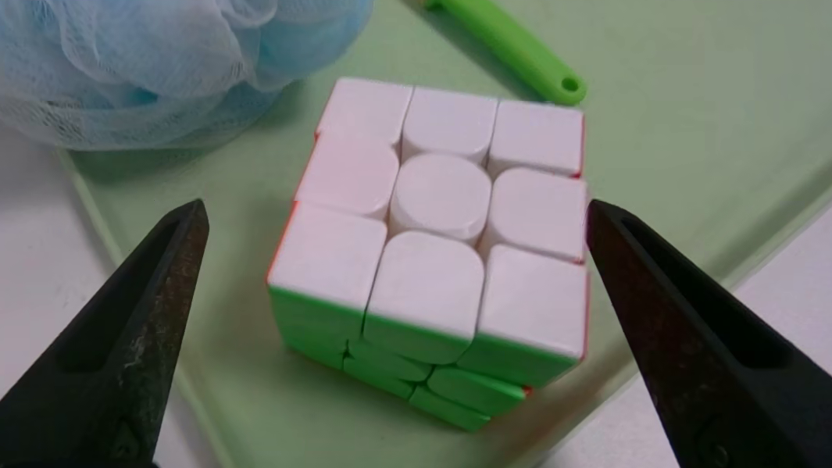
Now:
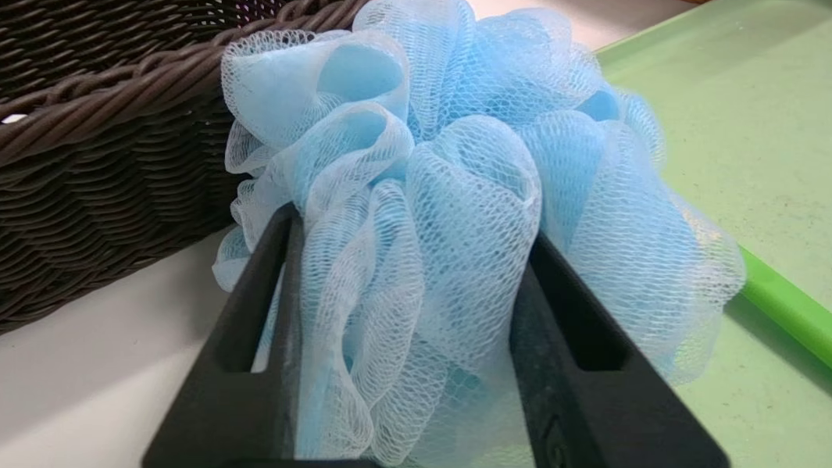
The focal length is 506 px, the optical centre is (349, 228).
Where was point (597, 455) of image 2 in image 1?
on the gripper
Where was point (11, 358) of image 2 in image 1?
out of view
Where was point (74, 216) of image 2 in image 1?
out of view
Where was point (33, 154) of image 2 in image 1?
out of view
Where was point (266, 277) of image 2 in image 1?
on the gripper
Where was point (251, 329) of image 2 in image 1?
on the gripper
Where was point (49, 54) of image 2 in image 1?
out of view
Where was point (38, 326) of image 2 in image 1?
out of view
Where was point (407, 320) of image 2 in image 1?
out of view
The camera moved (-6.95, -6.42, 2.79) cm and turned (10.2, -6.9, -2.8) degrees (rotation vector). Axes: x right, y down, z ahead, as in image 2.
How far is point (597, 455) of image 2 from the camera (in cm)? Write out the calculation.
Same point in image 1: it moves with the camera, so can't triangulate
Depth by eye ≈ 6.3 cm
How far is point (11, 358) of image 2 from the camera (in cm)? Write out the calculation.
Same point in image 1: out of view, so can't triangulate
Depth by eye ≈ 19.1 cm
